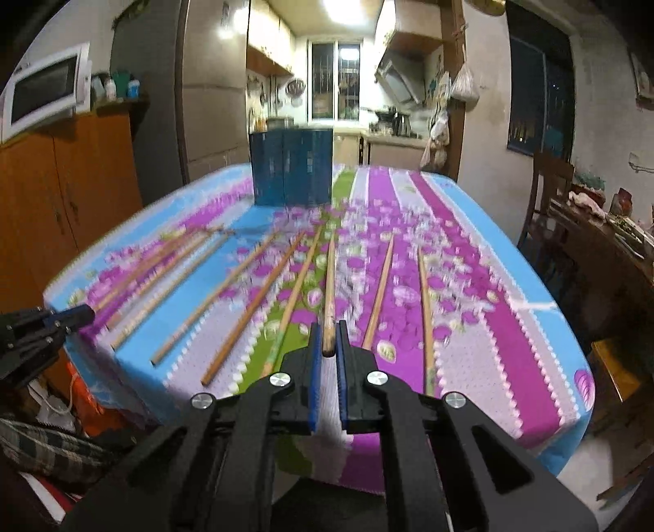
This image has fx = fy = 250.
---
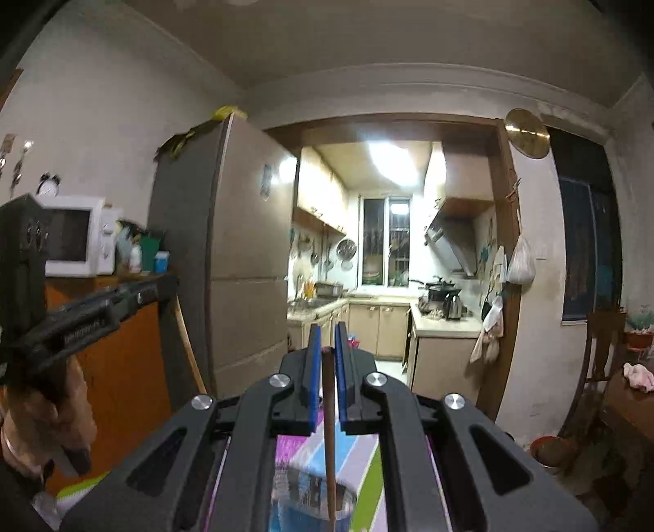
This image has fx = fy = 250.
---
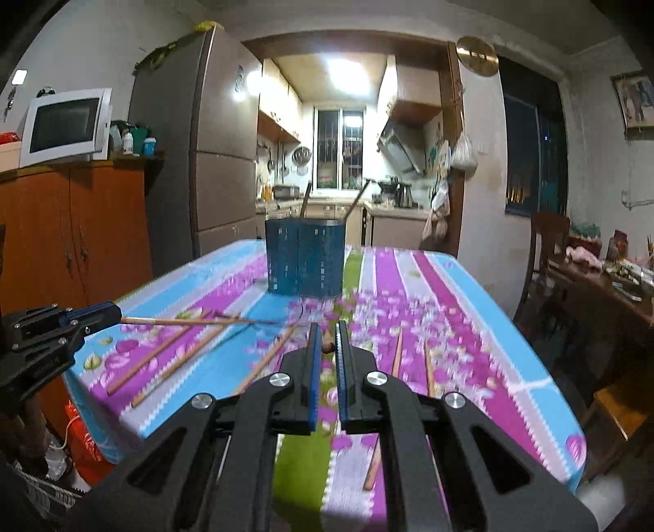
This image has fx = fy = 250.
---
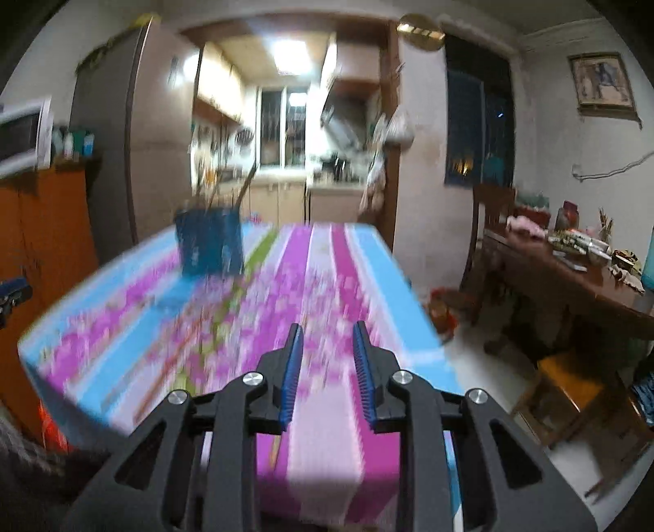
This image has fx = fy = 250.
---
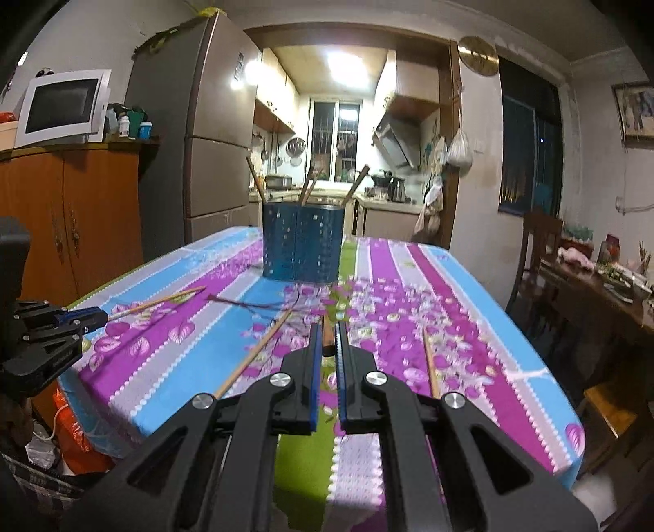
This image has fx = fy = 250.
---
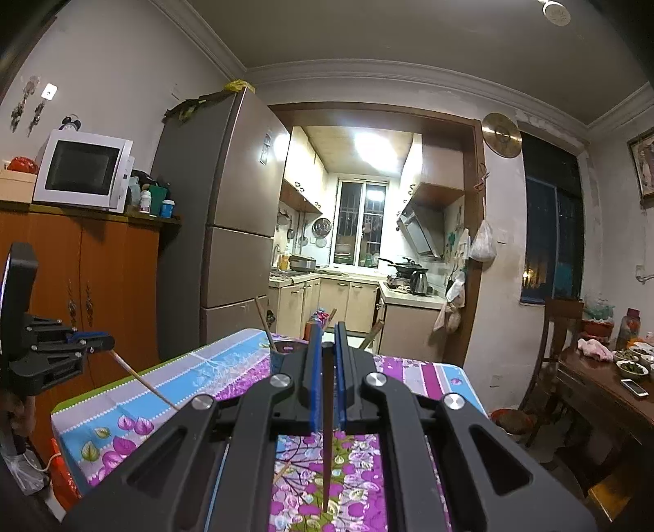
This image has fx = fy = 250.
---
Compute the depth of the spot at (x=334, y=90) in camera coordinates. 1513 mm
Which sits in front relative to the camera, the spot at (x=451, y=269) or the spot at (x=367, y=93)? The spot at (x=367, y=93)
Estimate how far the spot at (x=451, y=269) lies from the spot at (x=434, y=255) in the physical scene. 343 mm
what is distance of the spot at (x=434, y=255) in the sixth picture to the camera 2283 mm
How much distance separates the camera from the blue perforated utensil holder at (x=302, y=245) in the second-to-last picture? 436 mm
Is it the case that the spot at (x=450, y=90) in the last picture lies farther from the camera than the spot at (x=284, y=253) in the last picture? No
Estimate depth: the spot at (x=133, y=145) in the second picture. 911 mm
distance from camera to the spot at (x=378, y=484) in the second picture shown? 374 mm
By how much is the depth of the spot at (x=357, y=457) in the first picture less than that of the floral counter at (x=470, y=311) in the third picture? 291 mm
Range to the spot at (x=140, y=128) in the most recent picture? 931 mm
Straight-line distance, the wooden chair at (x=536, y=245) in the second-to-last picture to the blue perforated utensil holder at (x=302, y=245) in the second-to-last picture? 1936 mm
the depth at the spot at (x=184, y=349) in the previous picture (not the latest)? 253 mm
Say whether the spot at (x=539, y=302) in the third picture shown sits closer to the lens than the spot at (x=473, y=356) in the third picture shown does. No
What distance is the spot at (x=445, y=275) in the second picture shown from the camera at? 2971 mm
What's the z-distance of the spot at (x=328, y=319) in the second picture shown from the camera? 2344 mm
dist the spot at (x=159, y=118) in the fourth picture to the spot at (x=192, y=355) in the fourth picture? 1236 mm
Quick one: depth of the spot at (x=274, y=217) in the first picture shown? 397 mm
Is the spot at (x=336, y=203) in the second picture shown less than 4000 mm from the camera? Yes
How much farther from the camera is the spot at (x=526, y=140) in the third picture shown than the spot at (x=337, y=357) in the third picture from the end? 979 mm
